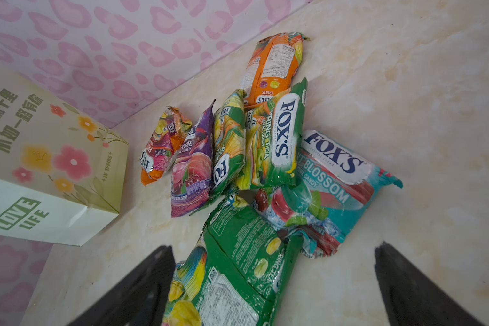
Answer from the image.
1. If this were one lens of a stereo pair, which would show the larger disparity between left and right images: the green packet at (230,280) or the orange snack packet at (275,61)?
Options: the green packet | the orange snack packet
the green packet
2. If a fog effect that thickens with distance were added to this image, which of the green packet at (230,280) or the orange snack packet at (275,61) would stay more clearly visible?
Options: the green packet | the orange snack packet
the green packet
